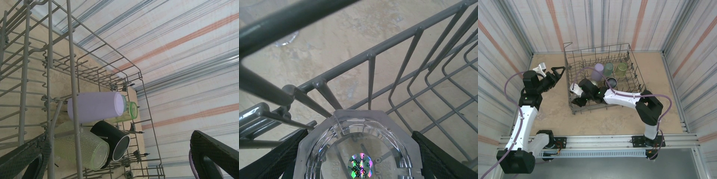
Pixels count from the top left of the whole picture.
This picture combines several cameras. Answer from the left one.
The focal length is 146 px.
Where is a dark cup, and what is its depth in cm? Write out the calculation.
Position in the image: (112, 140)
Endpoints: (106, 122), (118, 160)
Size in pixels = sqrt((118 - 106)^2 + (160 - 122)^2) = 40 px
Actual size: about 10.9 cm
Depth = focal length * actual size / size in pixels = 146 * 10.9 / 40 = 39.8 cm
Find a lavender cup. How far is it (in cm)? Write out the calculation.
Position in the image: (95, 106)
Endpoints: (99, 92), (101, 119)
Size in pixels = sqrt((101 - 99)^2 + (119 - 92)^2) = 27 px
Actual size: about 6.8 cm
Depth = focal length * actual size / size in pixels = 146 * 6.8 / 27 = 36.8 cm
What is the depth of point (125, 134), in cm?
39.7
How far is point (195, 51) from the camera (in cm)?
74.3
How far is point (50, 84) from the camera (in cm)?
41.7
